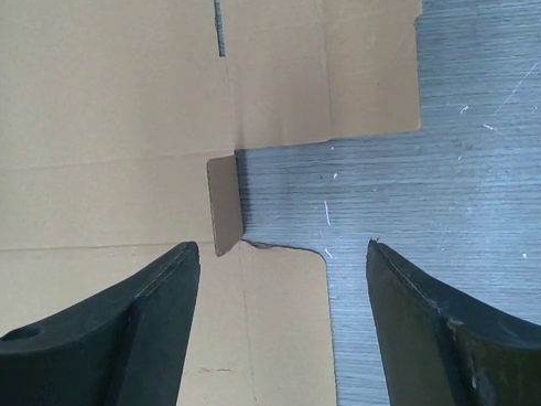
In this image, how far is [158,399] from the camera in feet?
0.35

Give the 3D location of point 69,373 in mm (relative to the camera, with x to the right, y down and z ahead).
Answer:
(-30, 25, 65)

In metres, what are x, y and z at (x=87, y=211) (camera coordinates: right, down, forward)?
(-0.134, 0.006, 0.321)

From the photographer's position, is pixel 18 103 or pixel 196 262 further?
pixel 18 103

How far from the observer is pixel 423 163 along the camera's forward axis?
26.2cm

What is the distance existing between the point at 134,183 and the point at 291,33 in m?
0.15

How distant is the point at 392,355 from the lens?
0.12m

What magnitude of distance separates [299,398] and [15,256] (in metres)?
0.24

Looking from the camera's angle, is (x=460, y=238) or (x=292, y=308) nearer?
(x=460, y=238)

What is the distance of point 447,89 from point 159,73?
18.6cm

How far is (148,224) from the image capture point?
1.022 feet

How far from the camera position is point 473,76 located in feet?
0.81

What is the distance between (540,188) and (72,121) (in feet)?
1.02

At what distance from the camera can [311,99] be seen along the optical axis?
0.27 m

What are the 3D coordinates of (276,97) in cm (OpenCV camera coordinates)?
(0.4, -6.7, 27.6)

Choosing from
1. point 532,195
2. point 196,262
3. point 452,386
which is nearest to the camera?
point 452,386

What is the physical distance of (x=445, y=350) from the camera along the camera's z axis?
75 mm

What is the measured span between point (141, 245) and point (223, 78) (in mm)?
132

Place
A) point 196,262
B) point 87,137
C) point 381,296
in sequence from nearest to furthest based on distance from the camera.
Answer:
point 381,296 → point 196,262 → point 87,137

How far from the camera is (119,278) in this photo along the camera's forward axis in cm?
32.4

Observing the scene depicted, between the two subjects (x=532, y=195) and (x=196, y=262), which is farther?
(x=532, y=195)

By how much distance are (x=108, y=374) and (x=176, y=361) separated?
0.05 meters

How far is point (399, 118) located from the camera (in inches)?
10.29
